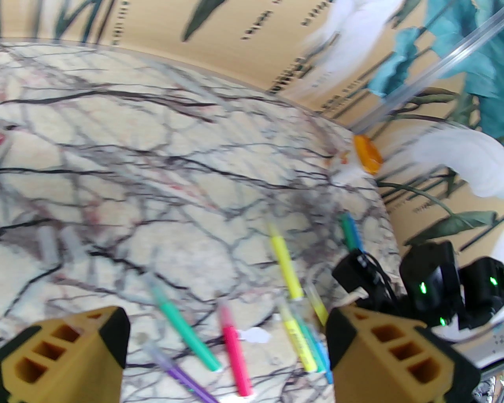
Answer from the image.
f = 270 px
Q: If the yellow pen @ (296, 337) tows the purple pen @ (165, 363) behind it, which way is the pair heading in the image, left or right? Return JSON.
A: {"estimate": "right"}
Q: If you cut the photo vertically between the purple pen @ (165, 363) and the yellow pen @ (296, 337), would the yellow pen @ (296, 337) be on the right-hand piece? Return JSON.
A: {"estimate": "yes"}
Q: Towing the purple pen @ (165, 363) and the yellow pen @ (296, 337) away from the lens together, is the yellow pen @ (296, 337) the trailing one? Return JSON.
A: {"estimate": "no"}
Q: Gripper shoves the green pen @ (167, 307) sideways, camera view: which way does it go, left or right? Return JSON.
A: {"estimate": "left"}
